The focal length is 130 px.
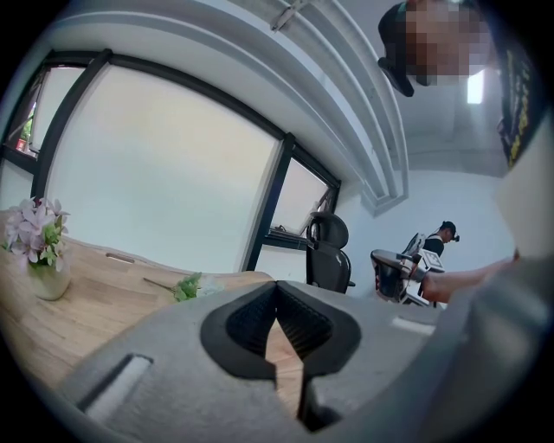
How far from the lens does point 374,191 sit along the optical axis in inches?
72.49

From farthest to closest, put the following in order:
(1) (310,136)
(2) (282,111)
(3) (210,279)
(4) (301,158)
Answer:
(4) (301,158) → (1) (310,136) → (2) (282,111) → (3) (210,279)

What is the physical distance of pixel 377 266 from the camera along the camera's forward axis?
27.3 cm

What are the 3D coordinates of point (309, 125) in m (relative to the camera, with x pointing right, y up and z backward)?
(0.241, 0.691, -0.818)

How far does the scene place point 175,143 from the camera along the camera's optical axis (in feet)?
2.010

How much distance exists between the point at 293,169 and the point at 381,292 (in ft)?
3.979

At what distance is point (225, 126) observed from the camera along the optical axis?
2.526ft

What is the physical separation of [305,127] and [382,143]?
2.454 feet

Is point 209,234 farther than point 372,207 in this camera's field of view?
No

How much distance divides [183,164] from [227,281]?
72.2cm

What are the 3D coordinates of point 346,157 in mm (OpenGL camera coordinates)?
(664, 584, -1083)

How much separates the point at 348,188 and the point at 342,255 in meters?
1.288

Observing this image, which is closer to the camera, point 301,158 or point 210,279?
point 210,279

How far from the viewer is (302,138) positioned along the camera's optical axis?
100.5cm

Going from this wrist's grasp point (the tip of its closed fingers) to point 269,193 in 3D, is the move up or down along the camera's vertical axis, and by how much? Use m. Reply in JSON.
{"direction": "up", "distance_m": 0.248}

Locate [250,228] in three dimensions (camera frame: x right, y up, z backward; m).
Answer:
(-0.203, -0.074, -1.019)

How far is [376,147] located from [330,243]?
1.158 metres

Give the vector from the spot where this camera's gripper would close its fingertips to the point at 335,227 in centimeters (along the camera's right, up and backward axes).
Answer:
(26.4, 1.5, -46.0)

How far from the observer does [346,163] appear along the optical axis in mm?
1139

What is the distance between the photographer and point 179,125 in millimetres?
598

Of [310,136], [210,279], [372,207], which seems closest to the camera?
[210,279]

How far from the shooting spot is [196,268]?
0.814 meters

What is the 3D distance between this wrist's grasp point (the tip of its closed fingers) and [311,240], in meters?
0.581

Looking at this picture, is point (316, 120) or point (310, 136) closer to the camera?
point (316, 120)

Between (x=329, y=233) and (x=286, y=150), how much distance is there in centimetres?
75.5

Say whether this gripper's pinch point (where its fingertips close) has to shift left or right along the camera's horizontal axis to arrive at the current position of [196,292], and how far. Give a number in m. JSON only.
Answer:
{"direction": "left", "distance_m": 0.188}

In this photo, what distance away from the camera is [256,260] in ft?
3.200
